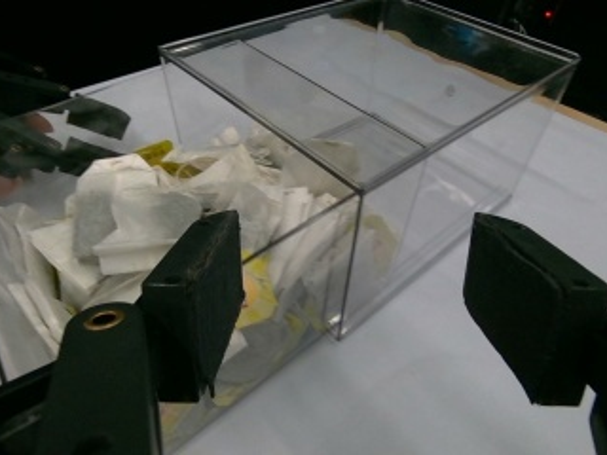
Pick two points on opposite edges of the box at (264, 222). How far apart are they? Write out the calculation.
Actual size ≈ 17.7 cm
Opposite edges: (187, 39), (314, 340)
Apparent size = √((314 − 187)² + (340 − 39)²) = 327 px
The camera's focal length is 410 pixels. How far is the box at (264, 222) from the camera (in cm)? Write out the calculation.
Distance from the camera = focal length × actual size / apparent size = 410 × 17.7 / 327 = 22.2 cm
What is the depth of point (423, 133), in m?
0.350
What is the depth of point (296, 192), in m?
0.193
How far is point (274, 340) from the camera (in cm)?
19.0
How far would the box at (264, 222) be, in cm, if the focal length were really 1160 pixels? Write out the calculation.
Distance from the camera = focal length × actual size / apparent size = 1160 × 17.7 / 327 = 62.8 cm
